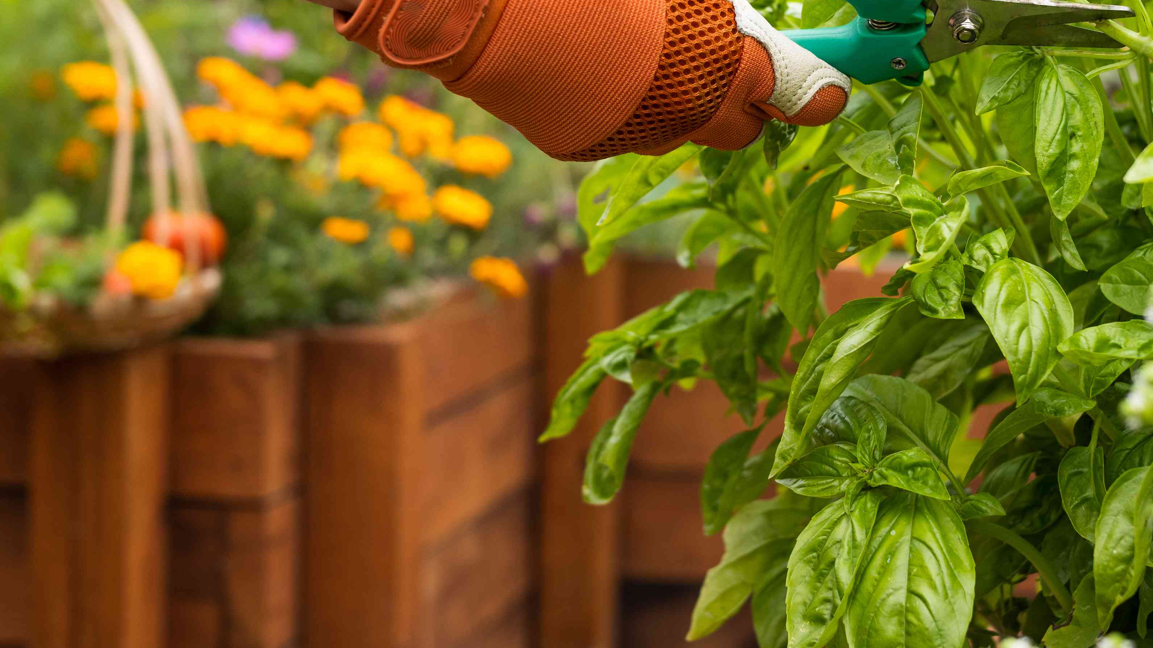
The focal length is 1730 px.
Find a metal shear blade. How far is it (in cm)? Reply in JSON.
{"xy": [1009, 21], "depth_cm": 68.9}
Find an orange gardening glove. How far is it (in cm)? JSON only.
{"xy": [593, 11], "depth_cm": 69.5}
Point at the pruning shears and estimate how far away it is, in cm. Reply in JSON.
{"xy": [906, 7], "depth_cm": 68.6}
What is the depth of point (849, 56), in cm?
71.8
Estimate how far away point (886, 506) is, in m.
0.640
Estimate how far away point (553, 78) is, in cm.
70.8
